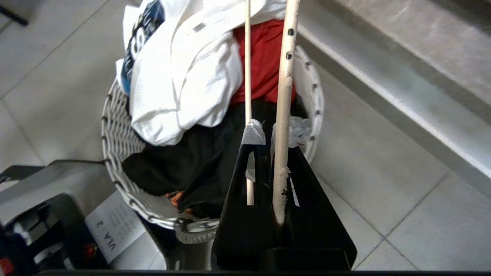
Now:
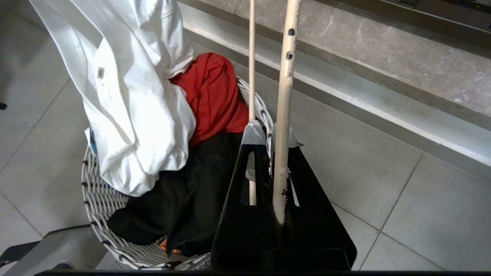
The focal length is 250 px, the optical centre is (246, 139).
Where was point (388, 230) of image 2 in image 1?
[392, 239]
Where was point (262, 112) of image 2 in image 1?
[314, 86]
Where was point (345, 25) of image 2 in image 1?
[421, 14]
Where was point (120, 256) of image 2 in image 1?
[131, 200]
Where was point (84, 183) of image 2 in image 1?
[105, 118]
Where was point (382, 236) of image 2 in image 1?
[385, 243]
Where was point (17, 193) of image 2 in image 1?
[24, 115]
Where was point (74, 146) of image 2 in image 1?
[91, 81]
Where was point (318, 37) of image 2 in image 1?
[387, 21]
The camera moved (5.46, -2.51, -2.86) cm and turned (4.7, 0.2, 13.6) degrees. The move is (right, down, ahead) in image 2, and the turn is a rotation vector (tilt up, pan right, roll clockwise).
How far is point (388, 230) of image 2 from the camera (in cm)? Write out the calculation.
Same point in image 1: (392, 239)
Lens distortion: small
Corrected for the turn = (392, 239) rotated by (-4.7, -0.2, -13.6) degrees = (418, 224)
Disparity in x = 418 - 388 = 30 px
Pixels from centre = 418 - 246 = 172 px
Depth = (focal length · move right - pixels from centre · move ahead) / disparity = (250 · 5.46 - 172 · (-2.86)) / 30 = (1365 - (-491.92)) / 30 = 1856.92 / 30 = 61.9 cm
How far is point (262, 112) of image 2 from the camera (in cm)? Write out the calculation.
Same point in image 1: (314, 86)
Lens distortion: small
Corrected for the turn = (314, 86) rotated by (-4.7, -0.2, -13.6) degrees = (300, 93)
Disparity in x = 300 - 262 = 38 px
Pixels from centre = 300 - 246 = 54 px
Depth = (focal length · move right - pixels from centre · move ahead) / disparity = (250 · 5.46 - 54 · (-2.86)) / 38 = (1365 - (-154.44)) / 38 = 1519.44 / 38 = 40.0 cm
